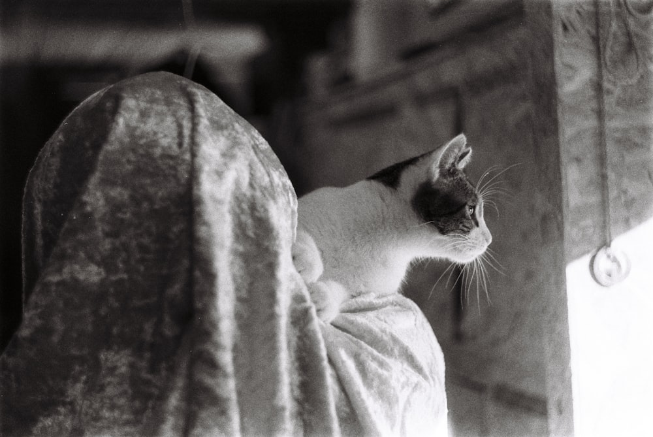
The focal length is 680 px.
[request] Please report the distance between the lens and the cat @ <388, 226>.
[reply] 32.8 in.
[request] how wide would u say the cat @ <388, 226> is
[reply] 4.8 in.
